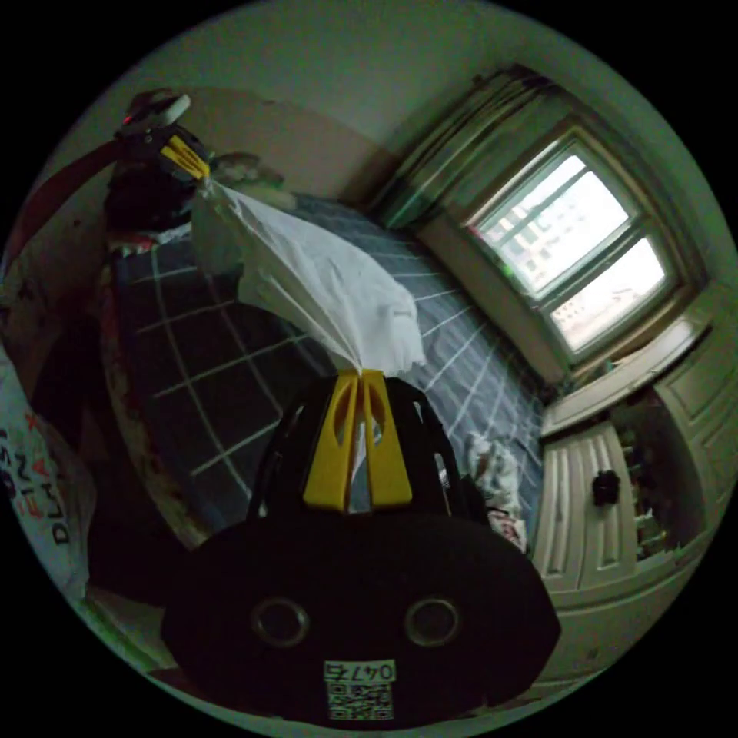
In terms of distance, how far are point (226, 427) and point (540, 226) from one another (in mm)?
3091

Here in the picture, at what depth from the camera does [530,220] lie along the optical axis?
1.649m

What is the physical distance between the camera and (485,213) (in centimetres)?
183.5

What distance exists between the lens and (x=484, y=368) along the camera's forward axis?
1541mm

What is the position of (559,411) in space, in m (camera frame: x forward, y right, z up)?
(1.546, 1.755, -0.356)

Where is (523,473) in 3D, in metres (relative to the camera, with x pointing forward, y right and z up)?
(1.134, 1.012, -0.661)

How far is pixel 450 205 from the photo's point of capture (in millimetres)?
1880

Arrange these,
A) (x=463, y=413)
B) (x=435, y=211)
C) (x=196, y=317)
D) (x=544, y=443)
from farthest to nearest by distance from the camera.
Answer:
(x=435, y=211) → (x=544, y=443) → (x=463, y=413) → (x=196, y=317)

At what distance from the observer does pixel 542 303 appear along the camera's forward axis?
5.971 ft

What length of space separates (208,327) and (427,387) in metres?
0.937

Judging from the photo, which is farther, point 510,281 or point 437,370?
point 510,281

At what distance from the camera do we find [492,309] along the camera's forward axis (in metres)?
2.073

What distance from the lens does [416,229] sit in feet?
7.149

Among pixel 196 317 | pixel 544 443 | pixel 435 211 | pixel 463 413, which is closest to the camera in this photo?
pixel 196 317

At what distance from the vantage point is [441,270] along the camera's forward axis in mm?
2158

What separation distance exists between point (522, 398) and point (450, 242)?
1.795m

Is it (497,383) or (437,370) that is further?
(497,383)

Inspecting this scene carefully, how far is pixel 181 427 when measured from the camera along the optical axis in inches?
16.45

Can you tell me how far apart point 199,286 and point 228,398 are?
1.502ft

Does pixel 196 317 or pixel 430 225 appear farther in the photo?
pixel 430 225

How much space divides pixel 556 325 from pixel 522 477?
1.710 meters

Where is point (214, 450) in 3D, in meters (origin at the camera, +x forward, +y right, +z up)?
(0.446, -0.405, -0.198)

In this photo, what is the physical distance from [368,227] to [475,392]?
1691mm
